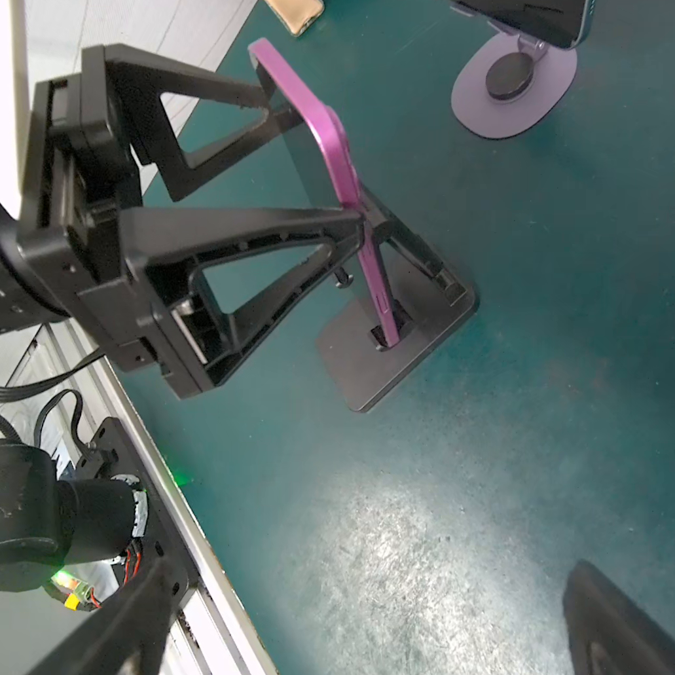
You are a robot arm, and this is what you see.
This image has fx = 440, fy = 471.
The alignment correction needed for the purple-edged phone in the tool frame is 0.01 m left and 0.08 m up.
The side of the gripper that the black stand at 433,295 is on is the right.
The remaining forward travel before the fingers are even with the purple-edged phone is 0.09 m.
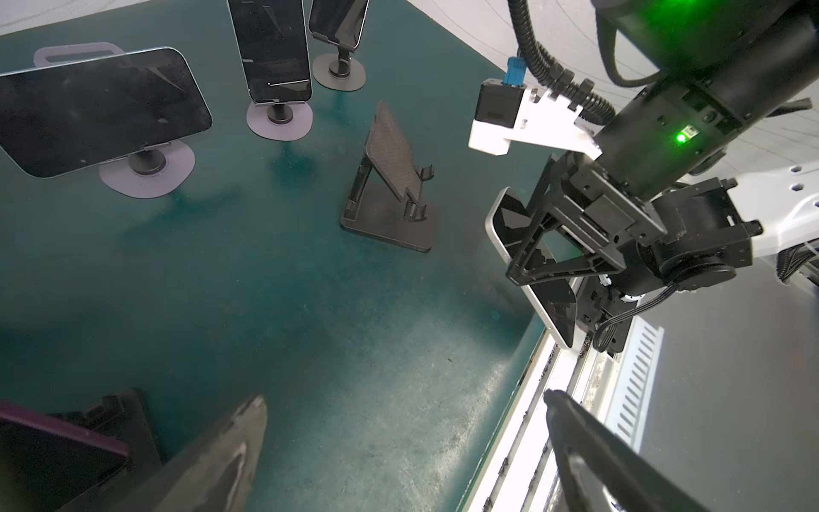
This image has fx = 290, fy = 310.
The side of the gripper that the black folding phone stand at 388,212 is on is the left.
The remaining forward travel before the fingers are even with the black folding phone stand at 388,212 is 0.28 m.
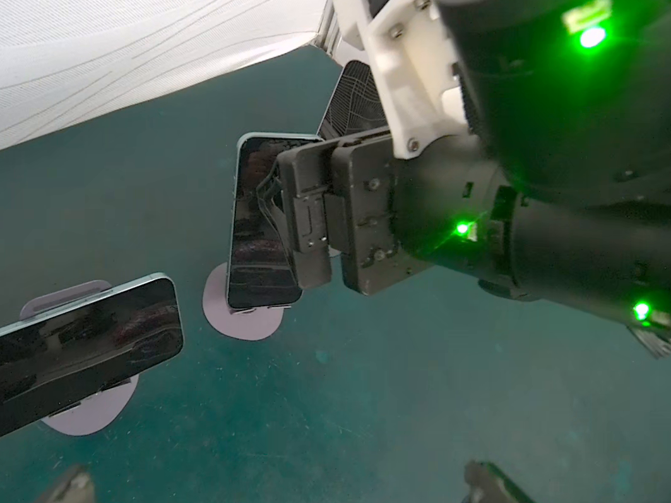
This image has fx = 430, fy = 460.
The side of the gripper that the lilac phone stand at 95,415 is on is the left.
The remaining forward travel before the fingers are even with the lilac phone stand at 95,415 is 0.19 m.
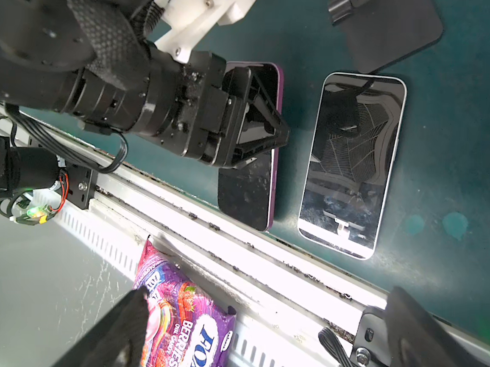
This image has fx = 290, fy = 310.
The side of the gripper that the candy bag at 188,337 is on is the left.
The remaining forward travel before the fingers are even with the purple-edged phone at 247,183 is 0.18 m.
